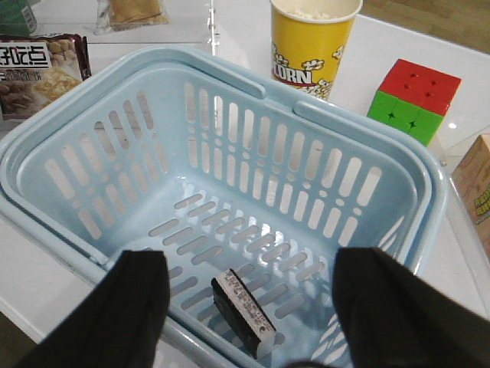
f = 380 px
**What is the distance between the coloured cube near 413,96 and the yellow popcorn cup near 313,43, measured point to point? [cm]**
about 14.7 centimetres

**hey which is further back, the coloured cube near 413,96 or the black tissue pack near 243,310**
the coloured cube

